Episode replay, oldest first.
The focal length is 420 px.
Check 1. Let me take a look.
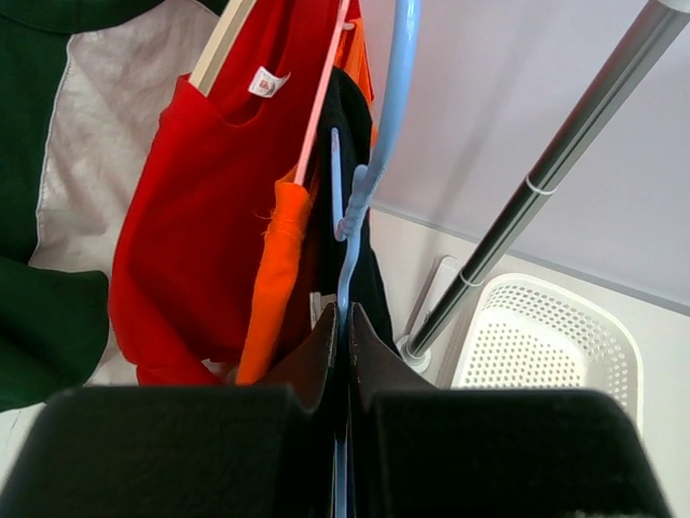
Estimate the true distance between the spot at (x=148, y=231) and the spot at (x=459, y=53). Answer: 43.6 centimeters.
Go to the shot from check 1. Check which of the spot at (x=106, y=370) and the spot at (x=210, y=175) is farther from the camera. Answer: The spot at (x=106, y=370).
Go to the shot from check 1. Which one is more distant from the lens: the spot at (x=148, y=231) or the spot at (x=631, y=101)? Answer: The spot at (x=631, y=101).
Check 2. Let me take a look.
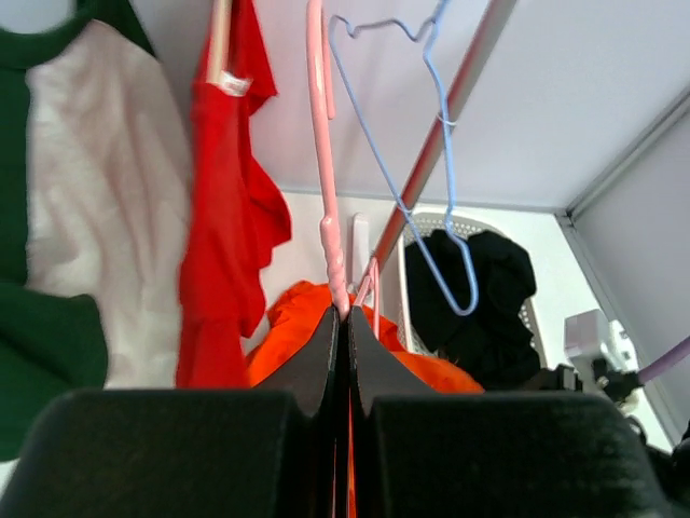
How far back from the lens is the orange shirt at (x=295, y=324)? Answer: 63.1 centimeters.
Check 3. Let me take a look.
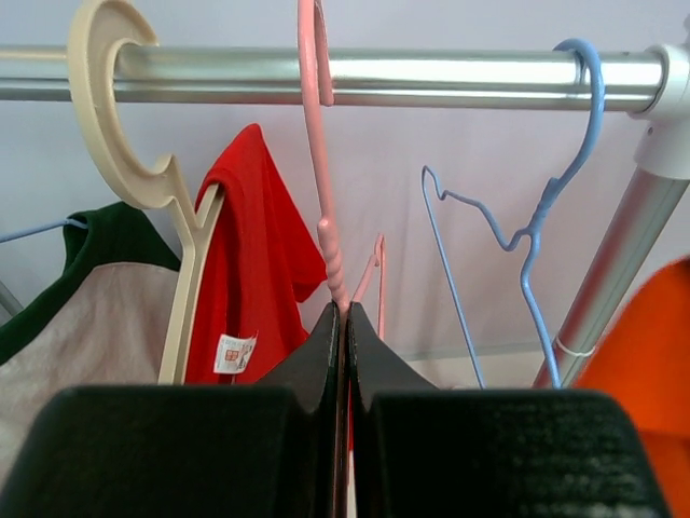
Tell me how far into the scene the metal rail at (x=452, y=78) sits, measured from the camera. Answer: 14.6 centimeters.
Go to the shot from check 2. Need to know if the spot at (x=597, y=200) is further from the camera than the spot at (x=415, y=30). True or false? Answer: True.
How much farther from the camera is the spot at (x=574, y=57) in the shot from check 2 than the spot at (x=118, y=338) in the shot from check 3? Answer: 30.3 centimeters.
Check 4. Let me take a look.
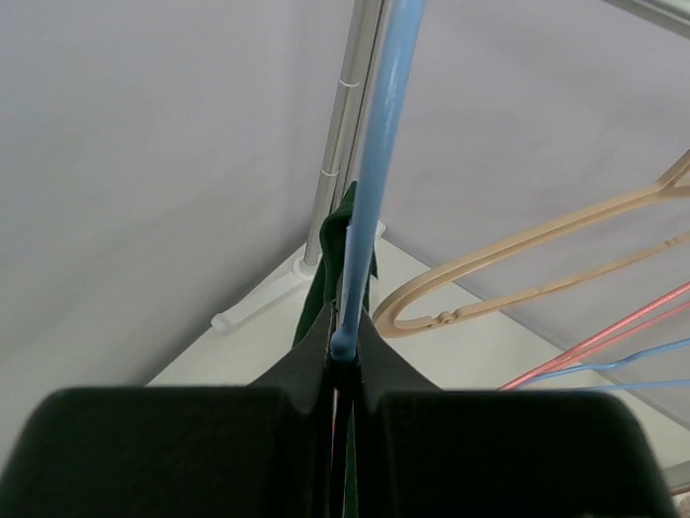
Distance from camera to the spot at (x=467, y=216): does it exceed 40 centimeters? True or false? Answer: True.
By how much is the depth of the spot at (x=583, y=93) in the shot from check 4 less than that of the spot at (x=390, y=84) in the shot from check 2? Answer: 18.3 centimeters.
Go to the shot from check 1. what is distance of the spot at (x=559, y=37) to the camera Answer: 45.8 centimeters.
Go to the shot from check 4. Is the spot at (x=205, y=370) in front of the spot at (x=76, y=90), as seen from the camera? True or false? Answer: False.
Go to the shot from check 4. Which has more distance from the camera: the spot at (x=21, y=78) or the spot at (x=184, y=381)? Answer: The spot at (x=184, y=381).
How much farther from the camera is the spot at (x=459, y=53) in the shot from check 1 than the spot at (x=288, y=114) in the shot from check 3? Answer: 8.4 centimeters.
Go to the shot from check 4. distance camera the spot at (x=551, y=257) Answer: 66.0 centimeters.
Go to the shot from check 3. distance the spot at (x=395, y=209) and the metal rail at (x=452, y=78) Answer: 36.6 centimeters.
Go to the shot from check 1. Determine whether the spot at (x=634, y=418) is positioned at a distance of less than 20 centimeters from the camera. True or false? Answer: False.
